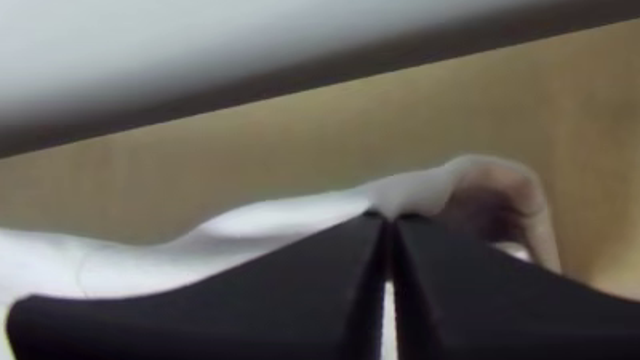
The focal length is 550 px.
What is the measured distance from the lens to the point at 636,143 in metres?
0.177

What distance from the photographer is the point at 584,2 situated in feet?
0.756

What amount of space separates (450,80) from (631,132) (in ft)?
0.252

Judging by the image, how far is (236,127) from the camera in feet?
0.891

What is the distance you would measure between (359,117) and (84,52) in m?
0.151

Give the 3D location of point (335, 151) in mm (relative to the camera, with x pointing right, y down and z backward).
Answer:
(7, -13, -239)

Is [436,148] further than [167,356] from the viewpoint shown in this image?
Yes

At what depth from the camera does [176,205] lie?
0.920 ft

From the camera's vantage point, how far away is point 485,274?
0.213 ft

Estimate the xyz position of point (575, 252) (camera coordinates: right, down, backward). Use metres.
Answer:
(0.090, 0.029, -0.183)

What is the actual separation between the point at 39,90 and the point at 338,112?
197 mm

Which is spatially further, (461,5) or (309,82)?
(309,82)

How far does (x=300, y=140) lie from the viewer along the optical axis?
25.1cm

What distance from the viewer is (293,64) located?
286mm

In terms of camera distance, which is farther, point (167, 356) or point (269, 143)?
point (269, 143)

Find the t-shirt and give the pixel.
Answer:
(60, 263)

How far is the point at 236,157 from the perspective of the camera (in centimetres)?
26.7

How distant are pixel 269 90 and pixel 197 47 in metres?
0.057
